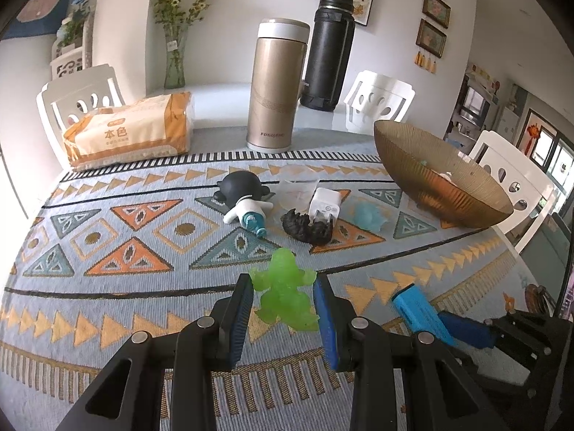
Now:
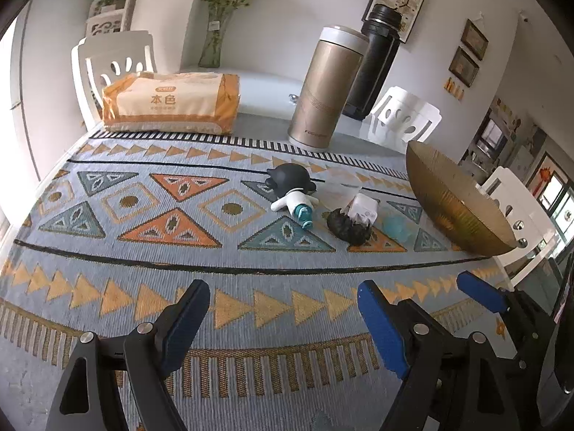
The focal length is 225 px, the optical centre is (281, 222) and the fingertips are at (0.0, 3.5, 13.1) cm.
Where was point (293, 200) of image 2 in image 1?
[242, 209]
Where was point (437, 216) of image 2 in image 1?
[419, 195]
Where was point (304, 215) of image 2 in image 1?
[251, 223]
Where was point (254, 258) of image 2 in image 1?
[205, 276]
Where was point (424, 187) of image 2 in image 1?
[398, 167]
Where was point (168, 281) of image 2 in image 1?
[125, 309]
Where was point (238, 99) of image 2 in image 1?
[185, 117]
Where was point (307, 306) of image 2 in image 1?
[262, 321]
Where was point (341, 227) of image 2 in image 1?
[296, 228]
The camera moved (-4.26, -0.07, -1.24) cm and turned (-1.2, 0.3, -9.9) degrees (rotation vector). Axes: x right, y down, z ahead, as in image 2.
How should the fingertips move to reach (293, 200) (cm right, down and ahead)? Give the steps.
Match in image 1: (242, 209)
Lens distortion: small
Corrected for the turn = (242, 209) rotated by (1.2, -0.3, 9.9) degrees = (244, 198)
Disparity in x = 244 − 293 = -49 px
Pixels from centre = 244 − 281 = -37 px
Depth = (focal length × move right − pixels from centre × move ahead) / disparity = (225 × (-4.26) − (-37) × (-1.24)) / (-49) = (-958.5 − 45.88) / (-49) = -1004.38 / (-49) = 20.5 cm
Right of the camera = (x − centre x) × depth / focal length = (293 − 281) × 20.5 / 225 = 1.1 cm
Down from the camera = (y − centre y) × depth / focal length = (200 − 222) × 20.5 / 225 = -2.0 cm
From the fingertips = (right, down, depth) − fingertips = (1.1, -2.0, 20.5) − (0.0, 3.5, 13.1) = (1.1, -5.5, 7.4) cm
Between the fingers? no
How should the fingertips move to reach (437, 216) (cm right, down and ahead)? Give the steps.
Match in image 1: (419, 195)
Lens distortion: too large to triangulate
Depth ≈ 25.4 cm
Right of the camera ≈ 21.3 cm
Down from the camera ≈ -0.8 cm
From the fingertips = (right, down, depth) − fingertips = (21.3, -0.8, 25.4) − (0.0, 3.5, 13.1) = (21.3, -4.3, 12.3) cm
Between the fingers? no
